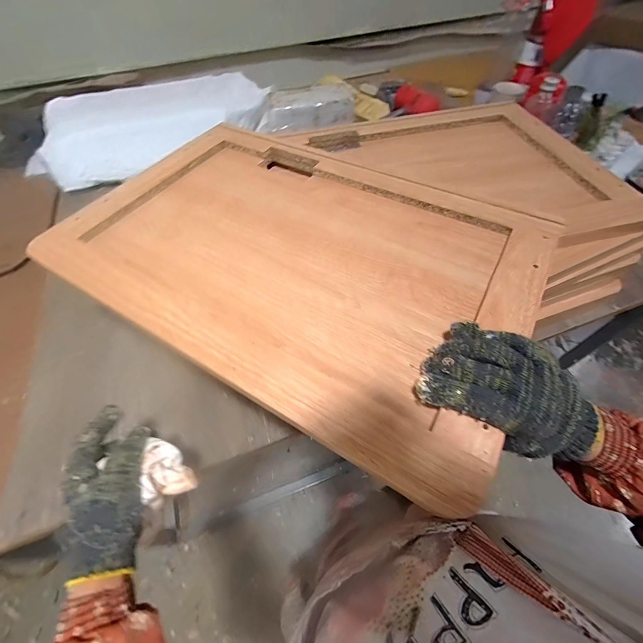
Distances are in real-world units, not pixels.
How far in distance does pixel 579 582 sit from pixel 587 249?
1.368 feet

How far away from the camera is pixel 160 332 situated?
0.313m

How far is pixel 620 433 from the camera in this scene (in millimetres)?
265

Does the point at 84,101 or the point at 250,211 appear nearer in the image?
the point at 250,211

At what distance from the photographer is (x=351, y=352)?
12.13 inches

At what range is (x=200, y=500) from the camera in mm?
1108

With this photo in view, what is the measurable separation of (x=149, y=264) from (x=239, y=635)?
1173 mm

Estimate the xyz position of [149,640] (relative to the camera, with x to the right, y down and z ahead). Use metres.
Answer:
(-0.134, 0.250, 0.239)

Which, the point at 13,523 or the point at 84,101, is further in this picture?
the point at 84,101

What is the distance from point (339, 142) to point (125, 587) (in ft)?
2.246

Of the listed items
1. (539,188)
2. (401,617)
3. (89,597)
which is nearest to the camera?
(401,617)

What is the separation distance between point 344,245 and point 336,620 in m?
0.359

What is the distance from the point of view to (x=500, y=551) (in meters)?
0.210

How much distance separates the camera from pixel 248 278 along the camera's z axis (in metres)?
0.365

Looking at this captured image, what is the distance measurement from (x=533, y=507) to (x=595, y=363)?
726 mm

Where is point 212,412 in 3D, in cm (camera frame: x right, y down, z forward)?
(-16.6, 13.9, 46.7)

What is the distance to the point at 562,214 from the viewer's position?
0.463m

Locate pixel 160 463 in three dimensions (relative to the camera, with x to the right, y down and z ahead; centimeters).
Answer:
(-17.1, 15.1, 32.5)

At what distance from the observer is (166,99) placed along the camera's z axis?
802mm

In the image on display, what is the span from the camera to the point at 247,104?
80.4 centimetres

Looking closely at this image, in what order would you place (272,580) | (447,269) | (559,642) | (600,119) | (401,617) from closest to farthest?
1. (559,642)
2. (401,617)
3. (447,269)
4. (600,119)
5. (272,580)

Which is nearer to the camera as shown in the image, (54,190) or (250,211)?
(250,211)

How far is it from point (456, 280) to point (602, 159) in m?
0.788
